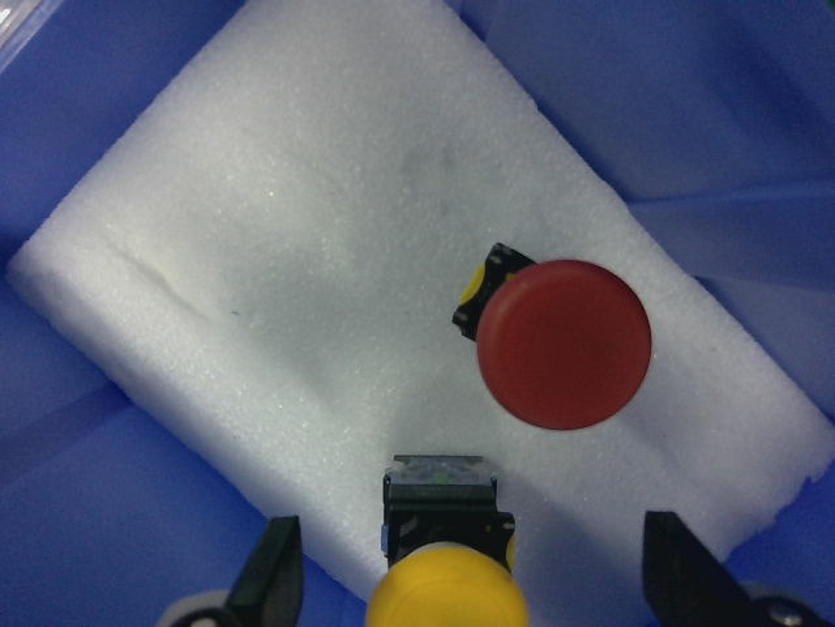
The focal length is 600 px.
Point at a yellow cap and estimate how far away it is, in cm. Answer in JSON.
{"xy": [450, 587], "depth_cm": 13.8}
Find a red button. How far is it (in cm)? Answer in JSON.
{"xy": [564, 338], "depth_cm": 12.9}
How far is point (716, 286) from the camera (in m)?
0.20
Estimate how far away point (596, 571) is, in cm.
22.0
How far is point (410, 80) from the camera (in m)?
0.20
